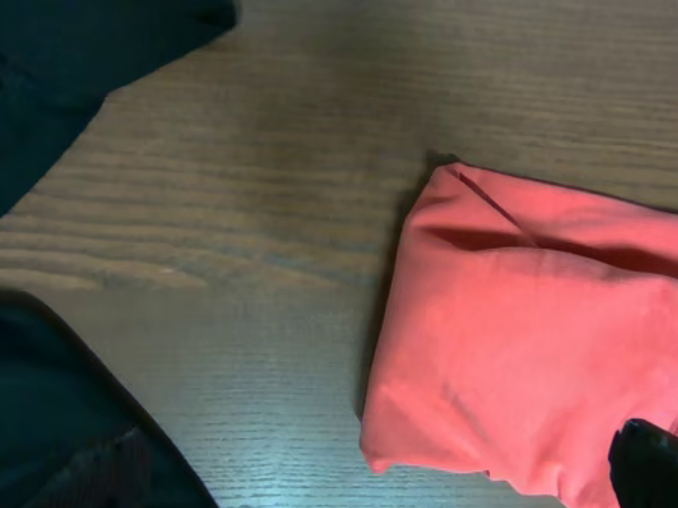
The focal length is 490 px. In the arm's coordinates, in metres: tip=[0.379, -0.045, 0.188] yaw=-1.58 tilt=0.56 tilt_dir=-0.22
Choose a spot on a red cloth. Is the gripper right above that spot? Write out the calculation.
Red cloth: at (592, 311)
Spot straight below the gripper: (335, 359)
Gap right in the picture ~ 0.137 m
Gap up in the picture ~ 0.029 m
Picture right, in the arm's axes = (cos(yaw), sin(yaw)) = (cos(-1.58), sin(-1.58)) = (-0.009, -1.000)
Picture up, in the arm's axes = (-sin(yaw), cos(yaw)) = (1.000, -0.009)
Move = gap right * picture right + gap up * picture up = 0.137 * (-0.009, -1.000) + 0.029 * (1.000, -0.009) = (0.028, -0.137) m
Target = tip + move = (0.379, -0.045) + (0.028, -0.137) = (0.407, -0.182) m
Length of the move = sqrt(0.028**2 + (-0.137)**2) = 0.140 m
Lined up (within 0.02 m)? 0.140 >= 0.02, so no
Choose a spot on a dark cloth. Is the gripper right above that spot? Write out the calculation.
Dark cloth: at (8, 65)
Spot straight below the gripper: (335, 359)
Gap right in the picture ~ -0.183 m
Gap up in the picture ~ 0.162 m
Picture right, in the arm's axes = (cos(yaw), sin(yaw)) = (cos(-1.58), sin(-1.58)) = (-0.009, -1.000)
Picture up, in the arm's axes = (-sin(yaw), cos(yaw)) = (1.000, -0.009)
Move = gap right * picture right + gap up * picture up = -0.183 * (-0.009, -1.000) + 0.162 * (1.000, -0.009) = (0.164, 0.182) m
Target = tip + move = (0.379, -0.045) + (0.164, 0.182) = (0.543, 0.137) m
Length of the move = sqrt(0.164**2 + 0.182**2) = 0.245 m
Lined up (within 0.02 m)? 0.245 >= 0.02, so no
